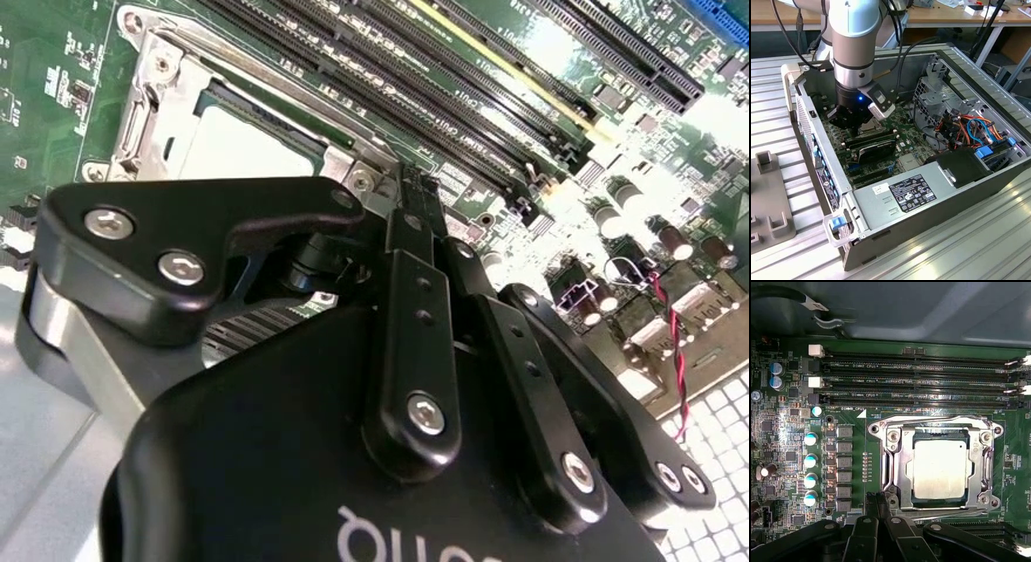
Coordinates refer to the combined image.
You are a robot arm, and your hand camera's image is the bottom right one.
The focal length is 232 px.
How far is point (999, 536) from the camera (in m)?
0.177
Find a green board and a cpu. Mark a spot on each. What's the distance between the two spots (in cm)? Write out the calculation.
Green board: at (783, 433), depth ≈ 16.3 cm
Cpu: at (940, 470), depth ≈ 16.6 cm
Gap across the image ≈ 11.5 cm
Depth gap = 16.6 - 16.3 = 0.3 cm
Total distance = √(gap across the image² + depth gap²) = √(11.5² + 0.3²) = 11.5 cm
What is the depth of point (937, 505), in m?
0.173
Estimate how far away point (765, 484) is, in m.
0.163
